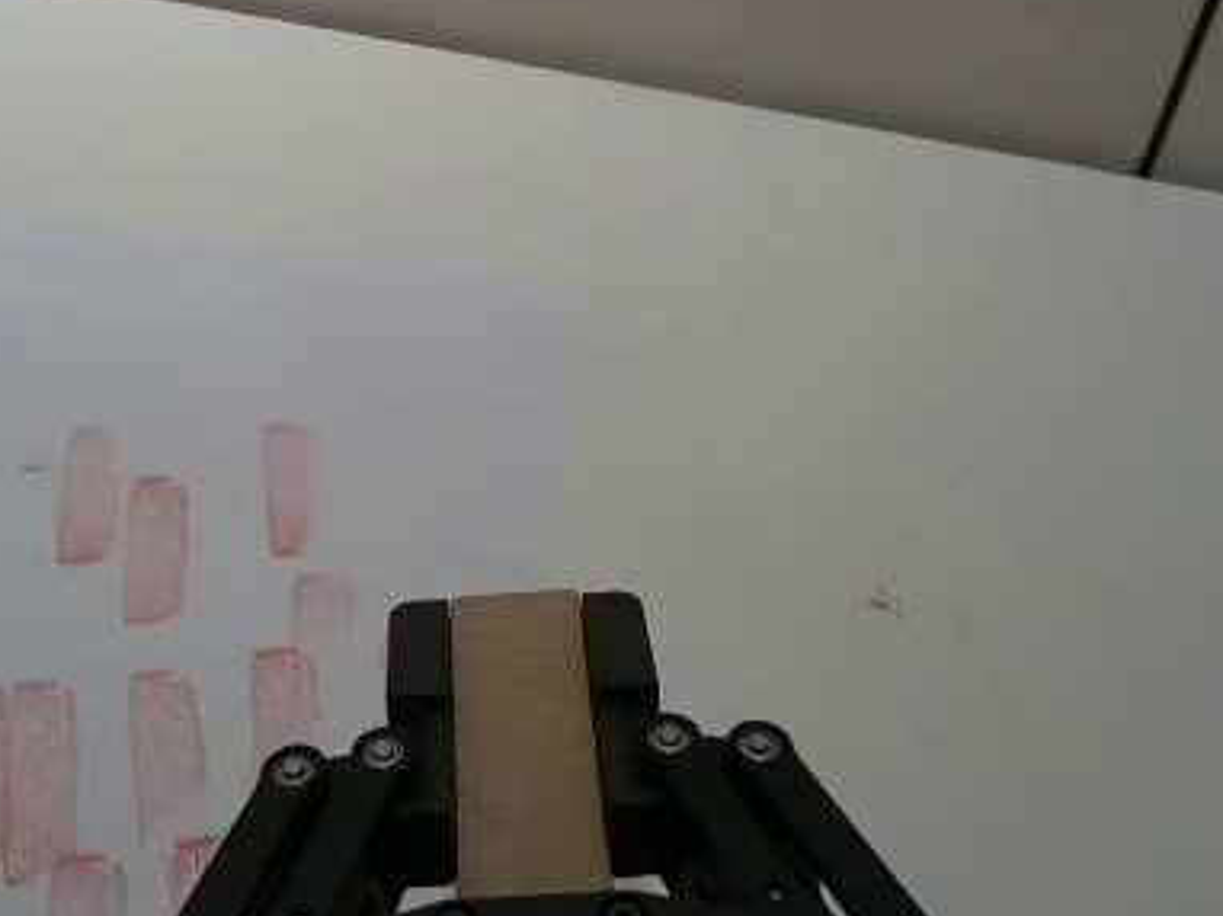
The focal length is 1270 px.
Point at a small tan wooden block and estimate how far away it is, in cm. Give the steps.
Position in the image: (533, 837)
Endpoints: (456, 748), (594, 740)
Span in the image = √((594 - 456)² + (748 - 740)²) = 138 px
Physical span ≈ 1.6 cm
Distance = focal length · physical span / span in the image = 1270 · 1.6 / 138 = 14.7 cm
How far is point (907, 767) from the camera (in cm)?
25.0
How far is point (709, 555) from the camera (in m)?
0.292
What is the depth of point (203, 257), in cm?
37.0
